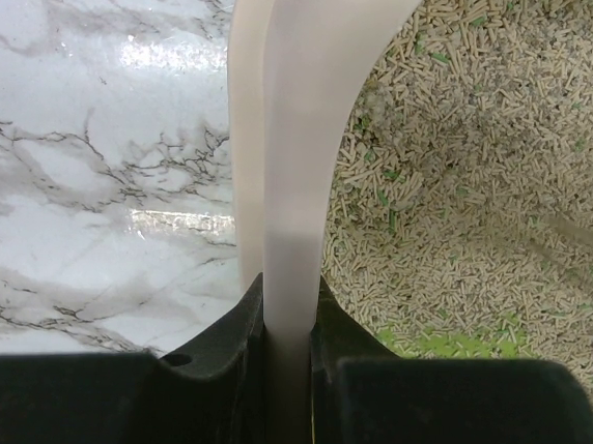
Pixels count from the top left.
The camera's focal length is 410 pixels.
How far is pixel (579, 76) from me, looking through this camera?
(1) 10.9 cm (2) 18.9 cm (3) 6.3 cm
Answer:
(2)
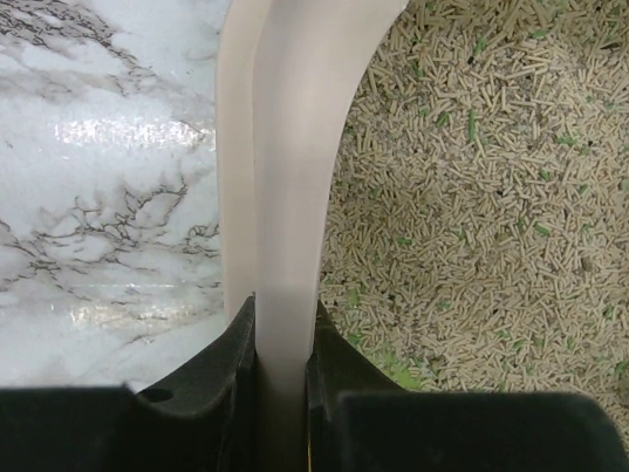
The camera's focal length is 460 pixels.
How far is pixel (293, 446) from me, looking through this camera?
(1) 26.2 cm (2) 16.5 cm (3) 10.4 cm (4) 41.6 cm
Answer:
(3)
